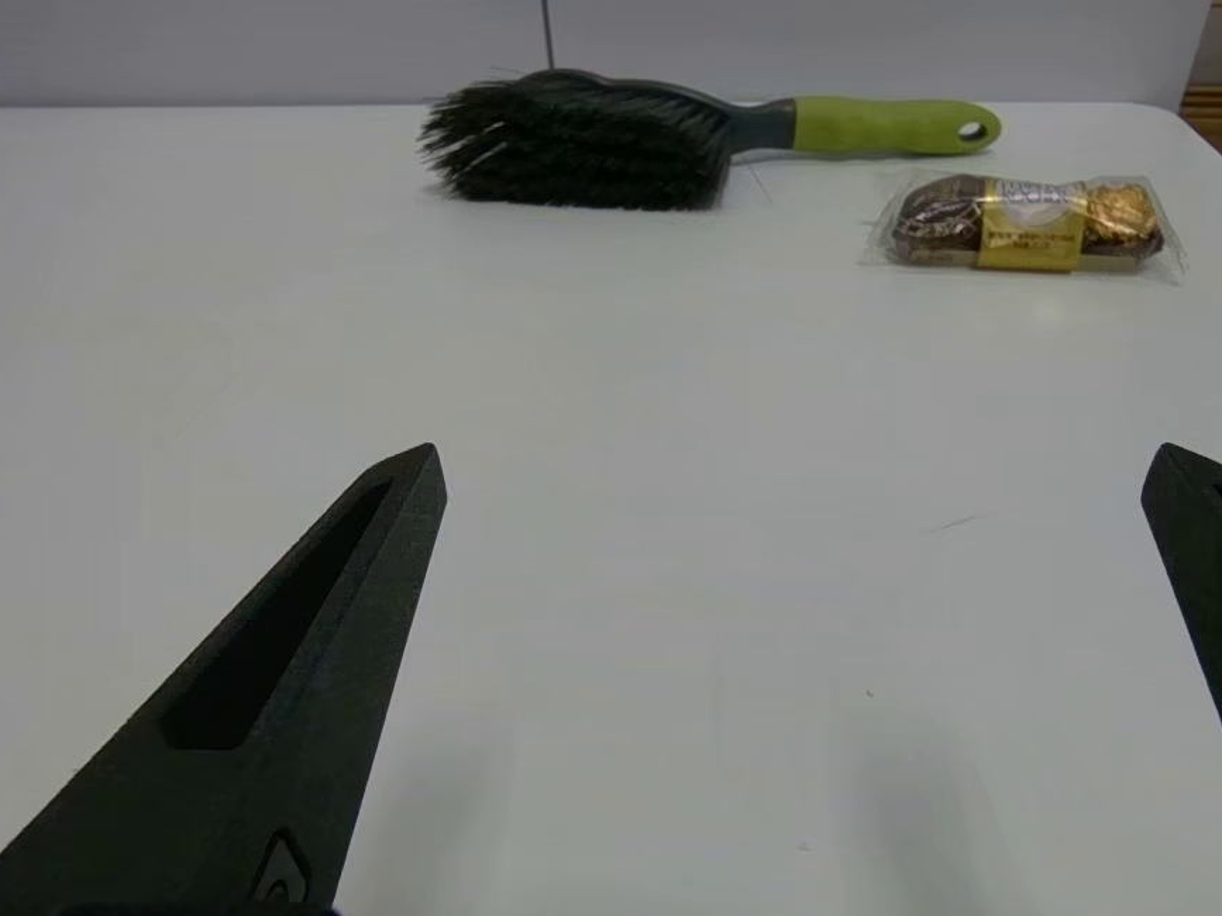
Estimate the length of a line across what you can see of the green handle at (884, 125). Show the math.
Real size ~ 11.4 cm
Opposite edges: (797, 123), (1001, 128)
Size in pixels = sqrt((1001 - 797)**2 + (128 - 123)**2) = 204 px
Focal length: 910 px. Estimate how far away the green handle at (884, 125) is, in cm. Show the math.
Distance = focal length * real size / size in pixels = 910 * 11.4 / 204 = 50.9 cm
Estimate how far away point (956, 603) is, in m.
0.261
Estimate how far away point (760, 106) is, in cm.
49.5
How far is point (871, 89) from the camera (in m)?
0.582
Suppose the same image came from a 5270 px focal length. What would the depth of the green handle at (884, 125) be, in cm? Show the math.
Distance = focal length * real size / size in pixels = 5270 * 11.4 / 204 = 294.5 cm
